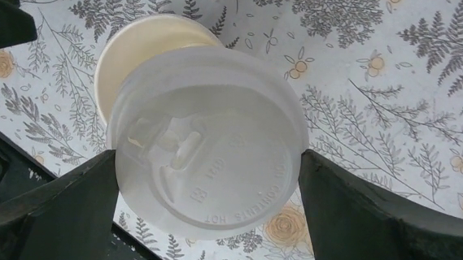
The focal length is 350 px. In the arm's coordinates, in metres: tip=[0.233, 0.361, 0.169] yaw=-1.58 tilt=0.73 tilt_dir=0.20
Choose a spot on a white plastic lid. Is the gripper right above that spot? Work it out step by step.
White plastic lid: at (208, 130)
Where the gripper would land: (208, 153)
Error right in the image ~ 0.002 m
Error up in the image ~ 0.013 m
Image right, in the arm's axes = (cos(yaw), sin(yaw)) = (cos(-1.58), sin(-1.58)) = (-0.009, -1.000)
Image up, in the arm's axes = (-sin(yaw), cos(yaw)) = (1.000, -0.009)
Move = error right * image right + error up * image up = 0.002 * (-0.009, -1.000) + 0.013 * (1.000, -0.009) = (0.013, -0.002) m
Goal = tip + move = (0.233, 0.361) + (0.013, -0.002) = (0.246, 0.359) m
Distance to move = sqrt(0.013**2 + (-0.002)**2) = 0.013 m
Lined up (within 0.02 m)? 0.013 < 0.02, so yes
